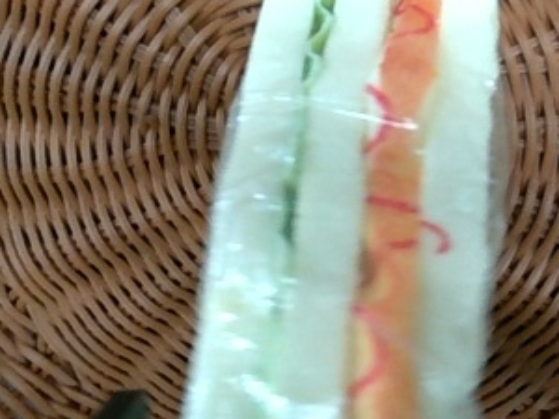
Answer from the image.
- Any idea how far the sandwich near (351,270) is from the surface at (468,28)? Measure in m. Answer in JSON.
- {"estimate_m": 0.055}
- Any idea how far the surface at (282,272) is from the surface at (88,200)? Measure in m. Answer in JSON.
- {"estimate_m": 0.112}
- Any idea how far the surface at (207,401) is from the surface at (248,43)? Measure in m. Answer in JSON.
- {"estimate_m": 0.110}
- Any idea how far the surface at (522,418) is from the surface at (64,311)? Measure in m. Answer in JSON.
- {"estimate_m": 0.144}
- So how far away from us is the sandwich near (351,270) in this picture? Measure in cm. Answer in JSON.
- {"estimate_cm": 12.3}
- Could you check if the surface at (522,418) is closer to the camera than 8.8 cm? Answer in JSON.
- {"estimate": false}
